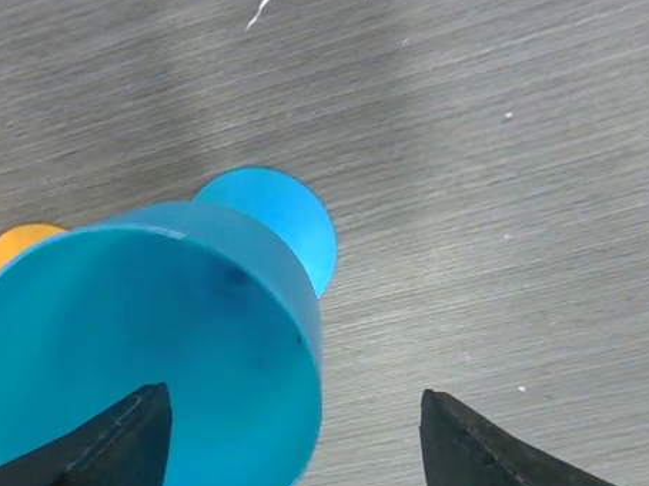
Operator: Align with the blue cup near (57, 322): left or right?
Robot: left
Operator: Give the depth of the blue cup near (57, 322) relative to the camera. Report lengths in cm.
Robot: 17.1
